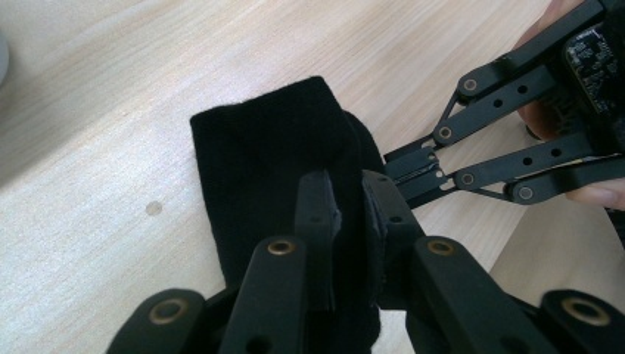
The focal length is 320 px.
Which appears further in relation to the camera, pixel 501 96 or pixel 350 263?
pixel 501 96

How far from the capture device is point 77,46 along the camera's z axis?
5.47 inches

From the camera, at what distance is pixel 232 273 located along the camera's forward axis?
5.02 inches

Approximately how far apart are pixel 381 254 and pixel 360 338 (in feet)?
0.102

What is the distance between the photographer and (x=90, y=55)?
140mm

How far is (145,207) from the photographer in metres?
0.136

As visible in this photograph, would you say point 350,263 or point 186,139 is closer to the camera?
point 350,263

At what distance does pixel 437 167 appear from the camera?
0.144 meters

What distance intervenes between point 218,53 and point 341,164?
98 millimetres

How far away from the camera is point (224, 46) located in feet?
0.531

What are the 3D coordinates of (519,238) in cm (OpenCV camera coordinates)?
(13.8, 4.1, 21.2)

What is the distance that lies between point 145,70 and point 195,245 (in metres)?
0.084

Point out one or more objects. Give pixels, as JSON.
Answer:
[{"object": "sock", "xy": [266, 148]}]

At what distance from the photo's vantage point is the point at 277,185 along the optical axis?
11.7 cm

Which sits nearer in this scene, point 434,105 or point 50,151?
point 50,151

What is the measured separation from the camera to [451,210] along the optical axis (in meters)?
0.191

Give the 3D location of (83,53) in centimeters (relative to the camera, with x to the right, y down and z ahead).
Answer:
(-10.1, -5.4, 13.9)

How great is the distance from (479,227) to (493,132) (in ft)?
0.219
